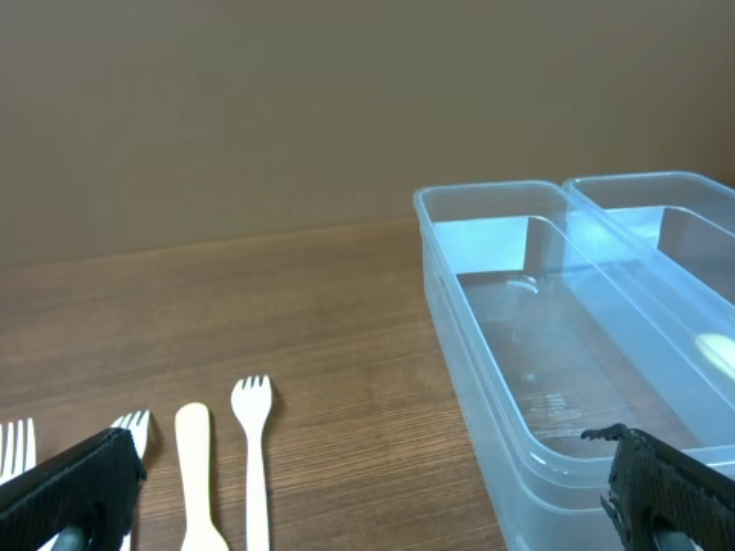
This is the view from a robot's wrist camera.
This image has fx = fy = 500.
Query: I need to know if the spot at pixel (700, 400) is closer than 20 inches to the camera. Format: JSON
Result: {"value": true}
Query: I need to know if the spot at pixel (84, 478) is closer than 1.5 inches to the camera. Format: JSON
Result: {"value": false}
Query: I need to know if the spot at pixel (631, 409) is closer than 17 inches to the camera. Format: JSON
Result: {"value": true}
